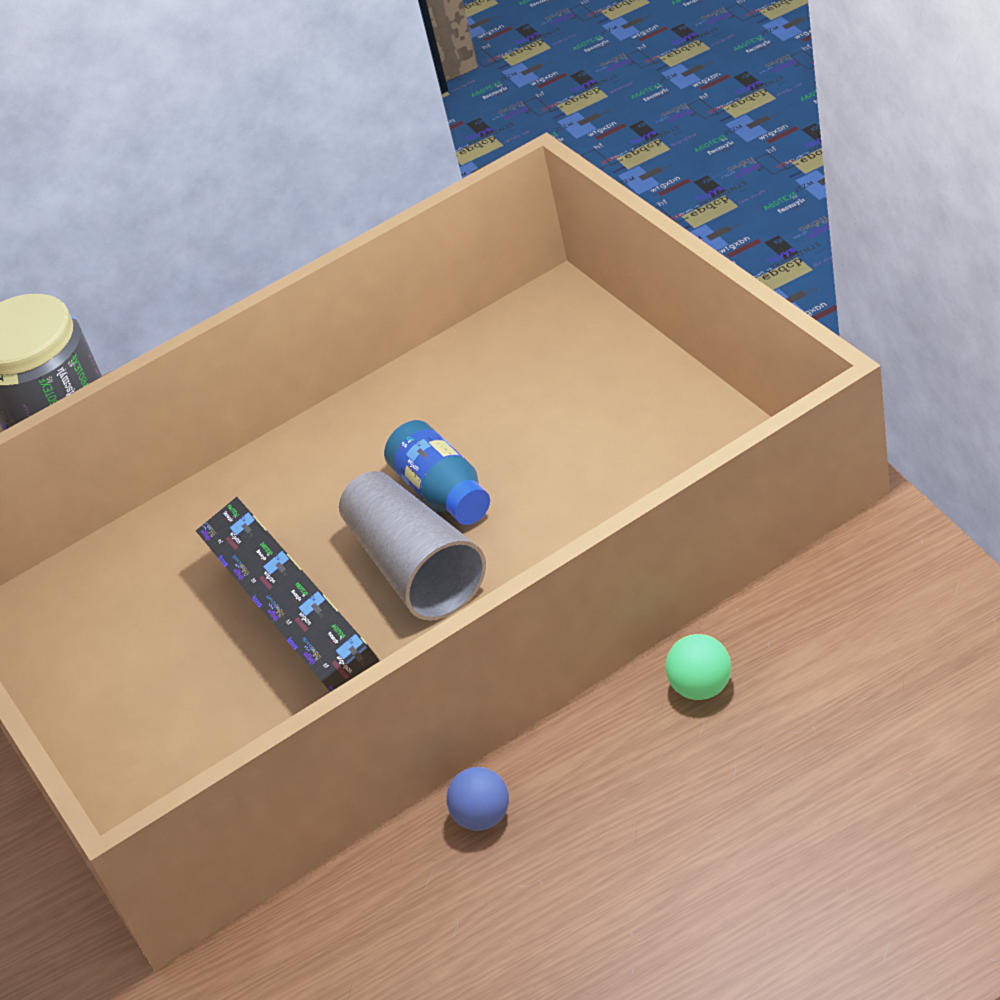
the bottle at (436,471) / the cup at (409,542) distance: 0.09 meters
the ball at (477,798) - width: 0.04 meters
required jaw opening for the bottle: 0.04 meters
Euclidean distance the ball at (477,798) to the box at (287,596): 0.22 meters
